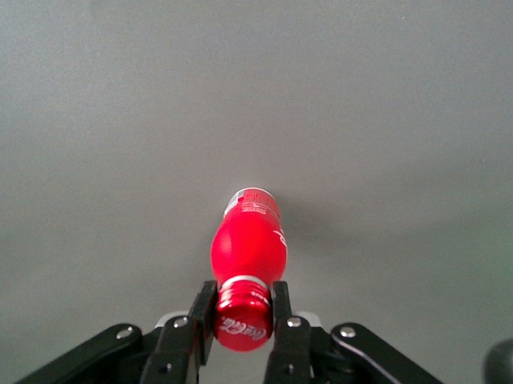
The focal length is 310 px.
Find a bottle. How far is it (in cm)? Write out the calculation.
Location: (248, 255)
Opposite edges: (212, 270), (284, 270)
Size in the image = 284 - 212 = 72 px
True size ≈ 4.3 cm
Distance = focal length × true size / size in the image = 310 × 4.3 / 72 = 18.5 cm
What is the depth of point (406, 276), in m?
0.329
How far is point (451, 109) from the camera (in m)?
0.295
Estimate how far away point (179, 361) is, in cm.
8.3
